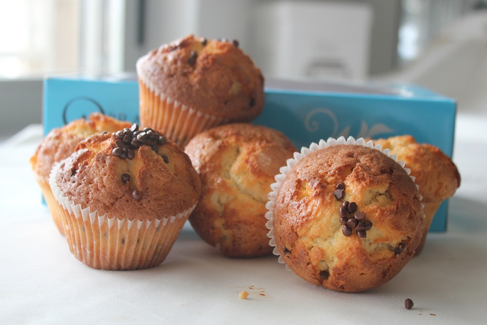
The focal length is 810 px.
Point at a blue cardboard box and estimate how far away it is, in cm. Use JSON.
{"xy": [285, 112], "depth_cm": 47.0}
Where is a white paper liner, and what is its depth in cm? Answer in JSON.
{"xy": [300, 157], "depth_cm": 38.6}
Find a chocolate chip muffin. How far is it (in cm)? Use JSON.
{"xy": [345, 215], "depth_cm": 34.6}
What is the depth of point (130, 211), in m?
0.36
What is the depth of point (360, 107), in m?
0.46
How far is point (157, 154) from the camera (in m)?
0.37
